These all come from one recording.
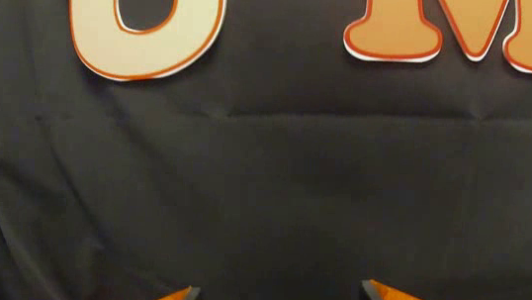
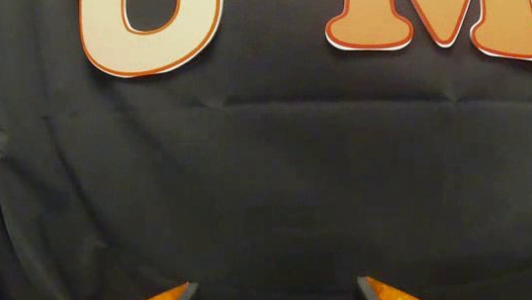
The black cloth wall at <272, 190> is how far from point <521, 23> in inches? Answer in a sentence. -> The distance is about 19.1 inches.
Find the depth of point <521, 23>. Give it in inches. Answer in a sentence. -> Its depth is about 13.0 inches.
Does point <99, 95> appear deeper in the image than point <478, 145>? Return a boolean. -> true
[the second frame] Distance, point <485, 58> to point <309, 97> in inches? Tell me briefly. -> About 10.3 inches.
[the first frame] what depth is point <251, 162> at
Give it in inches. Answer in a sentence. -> I'd say 16.5 inches.
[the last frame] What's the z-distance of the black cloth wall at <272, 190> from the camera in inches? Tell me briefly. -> 18.4 inches, roughly.
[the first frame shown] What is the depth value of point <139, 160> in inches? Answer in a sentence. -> I'd estimate 18.4 inches.
